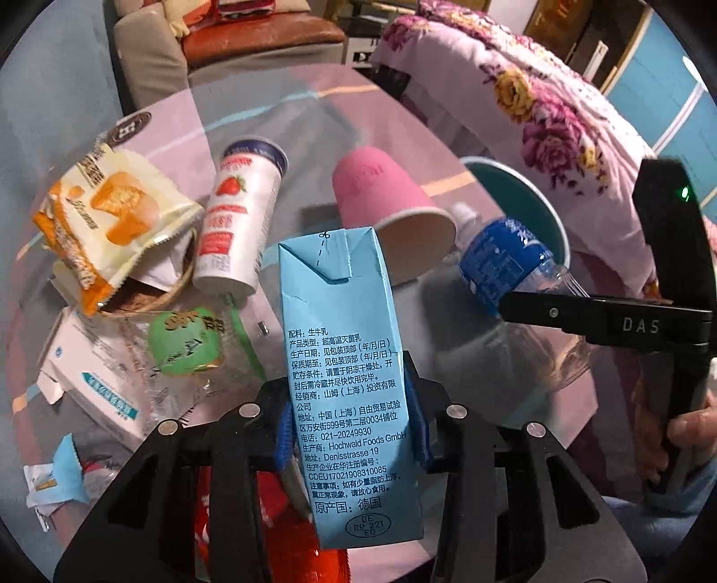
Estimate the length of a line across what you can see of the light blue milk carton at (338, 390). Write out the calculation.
True span ≈ 3.7 cm
Opposite edges: (289, 398), (404, 381)
Span in pixels = √((404 − 289)² + (398 − 381)²) = 116 px
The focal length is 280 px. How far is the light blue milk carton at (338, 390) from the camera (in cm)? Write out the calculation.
Distance from the camera = focal length × true span ÷ span in pixels = 280 × 3.7 ÷ 116 = 8.9 cm
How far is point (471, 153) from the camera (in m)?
0.540
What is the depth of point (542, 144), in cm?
36.5
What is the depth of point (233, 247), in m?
0.150
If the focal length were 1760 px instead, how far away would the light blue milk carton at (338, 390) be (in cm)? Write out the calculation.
Distance from the camera = focal length × true span ÷ span in pixels = 1760 × 3.7 ÷ 116 = 56.1 cm
